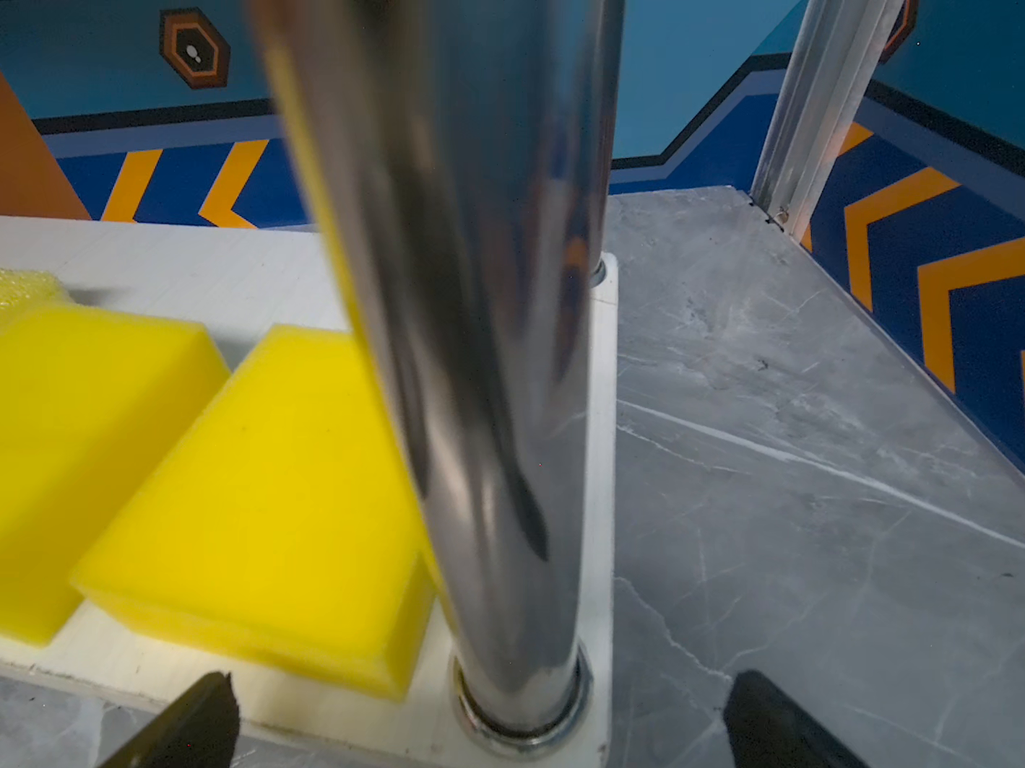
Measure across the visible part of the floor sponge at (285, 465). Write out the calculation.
True size ≈ 8.4 cm
Endpoints: (235, 655), (321, 331)
Size in the image = √((321 − 235)² + (655 − 331)²) = 335 px
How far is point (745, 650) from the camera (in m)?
0.172
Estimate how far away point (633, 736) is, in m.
0.156
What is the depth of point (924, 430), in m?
0.232
